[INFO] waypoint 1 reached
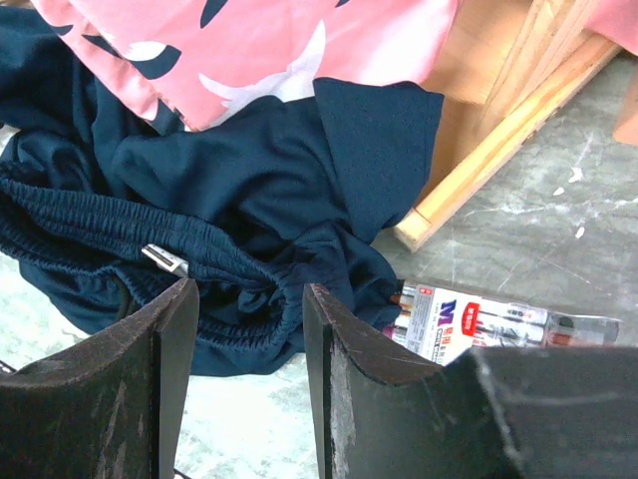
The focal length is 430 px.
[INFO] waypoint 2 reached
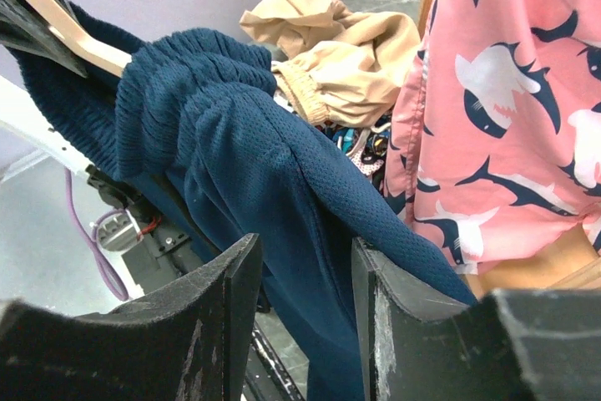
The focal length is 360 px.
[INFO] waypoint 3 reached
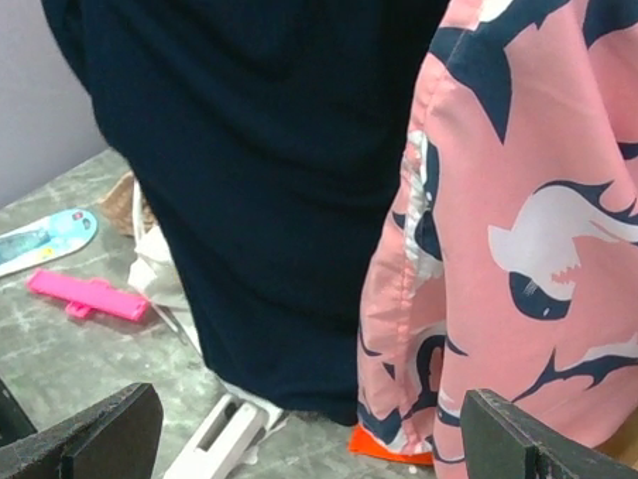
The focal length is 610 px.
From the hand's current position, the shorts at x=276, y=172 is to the left.
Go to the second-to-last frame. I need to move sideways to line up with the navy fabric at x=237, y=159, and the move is twenty-six millimetres to the left.
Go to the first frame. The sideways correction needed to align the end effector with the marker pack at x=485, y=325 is one hundred fifty-two millimetres to the right.
